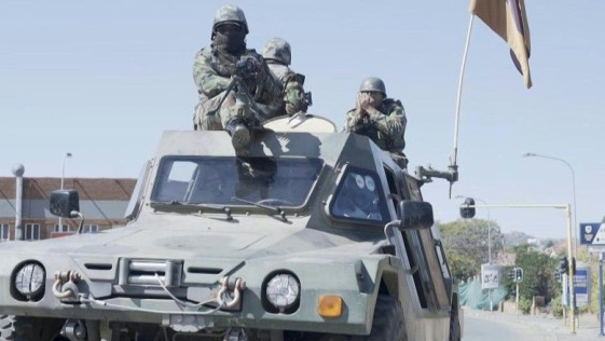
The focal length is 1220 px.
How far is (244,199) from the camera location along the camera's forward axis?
8504 millimetres

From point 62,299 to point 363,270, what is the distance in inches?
68.4

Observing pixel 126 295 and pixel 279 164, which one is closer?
pixel 126 295

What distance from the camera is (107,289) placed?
699cm

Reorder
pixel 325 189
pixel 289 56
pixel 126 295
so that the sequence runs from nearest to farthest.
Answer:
1. pixel 126 295
2. pixel 325 189
3. pixel 289 56

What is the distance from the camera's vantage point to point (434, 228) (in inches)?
444

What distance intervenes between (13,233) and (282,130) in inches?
2574

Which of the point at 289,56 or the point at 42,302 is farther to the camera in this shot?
the point at 289,56

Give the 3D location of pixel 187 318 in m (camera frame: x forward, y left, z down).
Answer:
(6.81, 0.65, 0.83)

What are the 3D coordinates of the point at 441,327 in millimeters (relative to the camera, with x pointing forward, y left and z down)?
(9819, -1123, 1267)

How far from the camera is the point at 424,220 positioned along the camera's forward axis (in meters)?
8.05

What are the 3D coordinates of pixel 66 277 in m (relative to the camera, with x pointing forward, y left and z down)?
(7.01, 1.37, 0.62)

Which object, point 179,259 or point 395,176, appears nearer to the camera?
point 179,259

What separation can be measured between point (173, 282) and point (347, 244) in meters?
1.55

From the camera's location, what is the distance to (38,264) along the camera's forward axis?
7.19 m

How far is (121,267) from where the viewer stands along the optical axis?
7.00 metres

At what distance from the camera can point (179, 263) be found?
6.96 m

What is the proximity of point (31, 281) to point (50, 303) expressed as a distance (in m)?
0.22

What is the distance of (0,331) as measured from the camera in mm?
7308

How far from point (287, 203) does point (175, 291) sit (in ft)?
5.70

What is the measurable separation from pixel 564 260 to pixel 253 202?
128 ft

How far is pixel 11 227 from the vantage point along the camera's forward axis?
7146 centimetres

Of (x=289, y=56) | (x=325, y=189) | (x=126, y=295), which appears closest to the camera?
(x=126, y=295)
